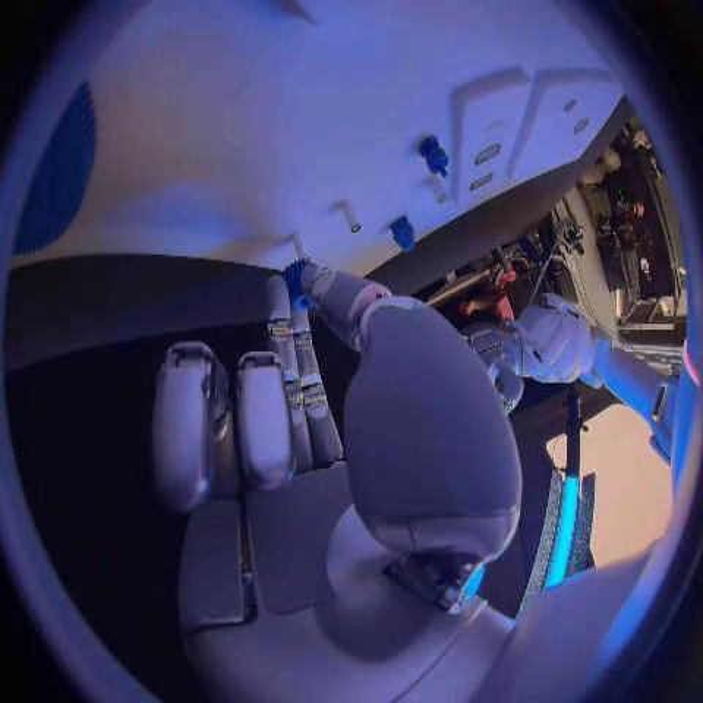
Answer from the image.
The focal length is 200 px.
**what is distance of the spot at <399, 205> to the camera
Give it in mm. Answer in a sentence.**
Judging by eye, the spot at <399, 205> is 152 mm from the camera.

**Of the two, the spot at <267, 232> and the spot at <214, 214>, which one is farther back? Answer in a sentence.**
For the spot at <267, 232> versus the spot at <214, 214>, the deeper object is the spot at <267, 232>.

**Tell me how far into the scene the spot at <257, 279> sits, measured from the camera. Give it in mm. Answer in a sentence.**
The range from the camera to the spot at <257, 279> is 172 mm.

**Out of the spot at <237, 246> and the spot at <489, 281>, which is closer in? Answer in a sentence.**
Depth-wise, of the spot at <237, 246> and the spot at <489, 281>, the nearer is the spot at <237, 246>.

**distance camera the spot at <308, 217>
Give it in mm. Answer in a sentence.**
The depth of the spot at <308, 217> is 125 mm.

